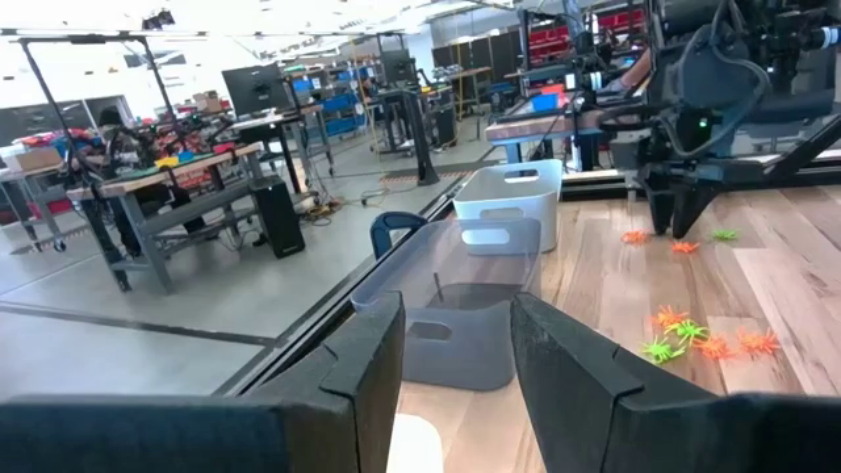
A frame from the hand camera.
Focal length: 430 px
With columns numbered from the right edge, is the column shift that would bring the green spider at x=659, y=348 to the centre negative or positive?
positive

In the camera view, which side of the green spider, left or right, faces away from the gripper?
right

